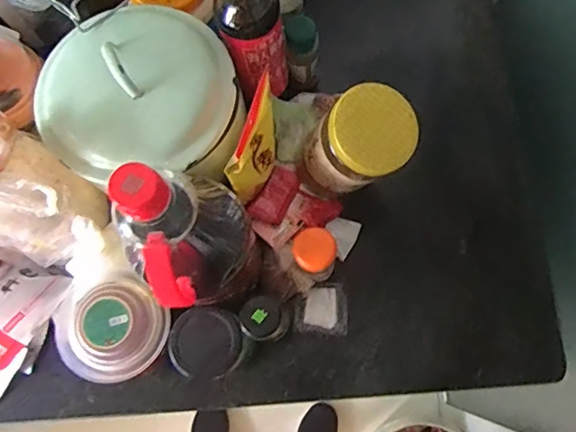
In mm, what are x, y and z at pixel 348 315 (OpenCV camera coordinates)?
(68, 111, 571)

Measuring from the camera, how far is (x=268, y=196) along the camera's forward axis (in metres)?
0.575

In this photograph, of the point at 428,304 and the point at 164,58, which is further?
the point at 428,304

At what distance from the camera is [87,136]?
469 millimetres

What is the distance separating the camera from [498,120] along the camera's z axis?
23.37 inches

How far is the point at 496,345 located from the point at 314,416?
81.3 cm

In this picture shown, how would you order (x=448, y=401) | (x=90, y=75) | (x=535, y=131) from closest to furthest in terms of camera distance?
(x=90, y=75) → (x=535, y=131) → (x=448, y=401)

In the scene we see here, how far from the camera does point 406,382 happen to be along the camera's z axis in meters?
0.547

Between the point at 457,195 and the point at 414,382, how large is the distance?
220 mm

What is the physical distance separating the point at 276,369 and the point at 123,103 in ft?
1.037

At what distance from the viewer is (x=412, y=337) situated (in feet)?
1.847

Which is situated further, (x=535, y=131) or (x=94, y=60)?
(x=535, y=131)

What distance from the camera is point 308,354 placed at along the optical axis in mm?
561

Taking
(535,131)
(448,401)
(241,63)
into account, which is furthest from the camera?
(448,401)

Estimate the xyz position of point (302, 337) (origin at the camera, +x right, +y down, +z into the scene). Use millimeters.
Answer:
(16, 135, 565)

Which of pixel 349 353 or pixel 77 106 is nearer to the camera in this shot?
pixel 77 106

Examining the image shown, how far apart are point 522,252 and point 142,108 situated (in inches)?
17.09

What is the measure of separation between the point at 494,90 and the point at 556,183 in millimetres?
132

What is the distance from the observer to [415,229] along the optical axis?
1.950 ft

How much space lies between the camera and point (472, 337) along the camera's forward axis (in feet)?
1.836

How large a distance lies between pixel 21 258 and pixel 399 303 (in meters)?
0.422

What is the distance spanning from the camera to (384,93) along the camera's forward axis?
1.550 ft

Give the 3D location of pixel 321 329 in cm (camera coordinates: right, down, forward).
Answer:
(3.8, 12.5, 56.4)
